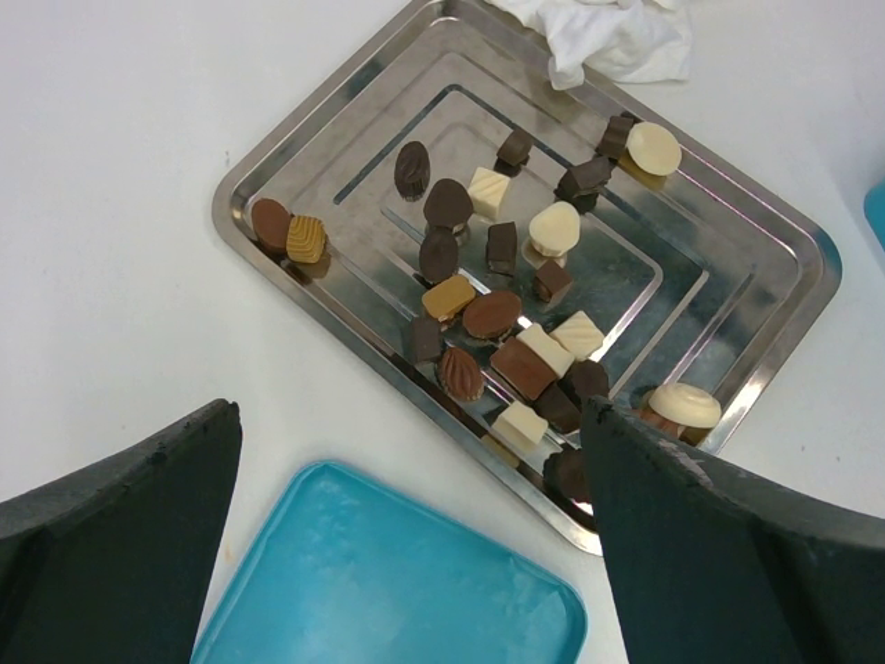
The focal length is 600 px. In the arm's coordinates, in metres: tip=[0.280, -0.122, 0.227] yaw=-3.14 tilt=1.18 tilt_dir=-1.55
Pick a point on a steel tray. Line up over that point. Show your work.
Steel tray: at (705, 269)
Spot straight below the gripper: (427, 471)
Error right in the image: about 0.182 m
Error up in the image: about 0.126 m
Image right, in the arm's axes = (cos(yaw), sin(yaw)) = (cos(-3.14), sin(-3.14)) = (-1.000, -0.002)
Image up, in the arm's axes = (-sin(yaw), cos(yaw)) = (0.002, -1.000)
Move = error right * image right + error up * image up = 0.182 * (-1.000, -0.002) + 0.126 * (0.002, -1.000) = (-0.182, -0.126) m
New position = tip + move = (0.280, -0.122) + (-0.182, -0.126) = (0.098, -0.248) m
Distance to move = sqrt((-0.182)^2 + (-0.126)^2) = 0.221 m
Lined up before moving (within 0.02 m)? 0.221 >= 0.02, so no
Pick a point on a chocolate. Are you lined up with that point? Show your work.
Chocolate: at (412, 165)
Spot straight below the gripper: (427, 471)
Error right in the image: about -0.007 m
Error up in the image: about 0.198 m
Image right, in the arm's axes = (cos(yaw), sin(yaw)) = (cos(-3.14), sin(-3.14)) = (-1.000, -0.002)
Image up, in the arm's axes = (-sin(yaw), cos(yaw)) = (0.002, -1.000)
Move = error right * image right + error up * image up = -0.007 * (-1.000, -0.002) + 0.198 * (0.002, -1.000) = (0.007, -0.198) m
New position = tip + move = (0.280, -0.122) + (0.007, -0.198) = (0.287, -0.320) m
Distance to move = sqrt(0.007^2 + (-0.198)^2) = 0.198 m
Lined up (within 0.02 m)? 0.198 >= 0.02, so no
